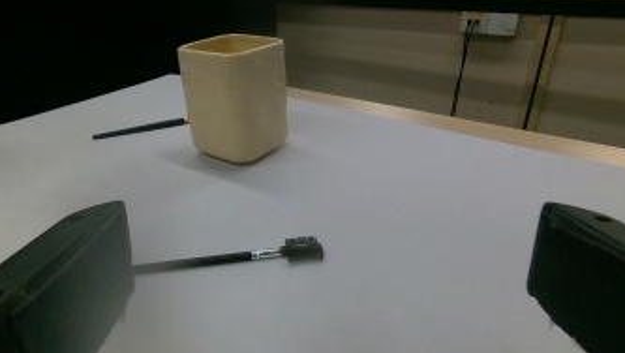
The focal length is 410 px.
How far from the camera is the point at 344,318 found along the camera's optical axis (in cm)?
23.4

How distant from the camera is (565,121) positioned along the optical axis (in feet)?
4.483

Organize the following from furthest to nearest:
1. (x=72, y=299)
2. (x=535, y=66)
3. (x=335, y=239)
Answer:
1. (x=535, y=66)
2. (x=335, y=239)
3. (x=72, y=299)

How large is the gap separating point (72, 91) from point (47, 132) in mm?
480

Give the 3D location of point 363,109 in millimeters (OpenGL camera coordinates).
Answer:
(72, 96, -596)

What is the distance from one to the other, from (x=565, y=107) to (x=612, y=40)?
0.727 ft

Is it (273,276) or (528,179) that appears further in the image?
(528,179)

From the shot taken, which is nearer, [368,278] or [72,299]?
[72,299]

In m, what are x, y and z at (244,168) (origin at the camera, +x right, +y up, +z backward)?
(-0.067, 0.008, -0.403)

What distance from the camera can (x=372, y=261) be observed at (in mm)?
277

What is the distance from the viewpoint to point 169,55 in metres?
1.121

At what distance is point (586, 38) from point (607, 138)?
0.319 m

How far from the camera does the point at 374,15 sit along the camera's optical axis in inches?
60.68

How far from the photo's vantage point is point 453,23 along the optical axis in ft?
4.624

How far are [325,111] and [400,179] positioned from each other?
19.2 cm

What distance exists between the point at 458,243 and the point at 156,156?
309 millimetres

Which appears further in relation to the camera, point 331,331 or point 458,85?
point 458,85

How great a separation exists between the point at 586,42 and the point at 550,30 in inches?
4.02

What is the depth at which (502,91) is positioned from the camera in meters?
1.423

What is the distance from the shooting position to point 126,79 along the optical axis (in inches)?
40.02

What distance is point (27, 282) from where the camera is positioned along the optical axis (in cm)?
5.6

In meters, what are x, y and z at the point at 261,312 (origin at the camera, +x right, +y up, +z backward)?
(-0.030, -0.081, -0.238)

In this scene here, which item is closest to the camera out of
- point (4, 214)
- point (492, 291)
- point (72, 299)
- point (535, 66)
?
point (72, 299)
